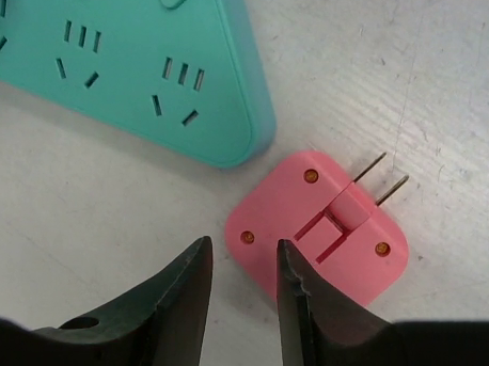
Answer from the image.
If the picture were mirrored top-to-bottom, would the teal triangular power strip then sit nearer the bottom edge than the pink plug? Yes
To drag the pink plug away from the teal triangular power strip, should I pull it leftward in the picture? No
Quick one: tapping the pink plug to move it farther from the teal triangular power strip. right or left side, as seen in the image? Left
